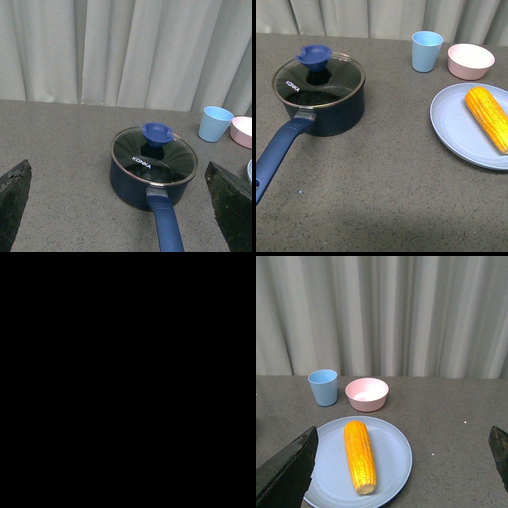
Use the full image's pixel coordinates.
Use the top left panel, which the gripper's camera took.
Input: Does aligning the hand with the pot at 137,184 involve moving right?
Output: Yep
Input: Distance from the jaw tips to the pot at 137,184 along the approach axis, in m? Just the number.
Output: 0.185
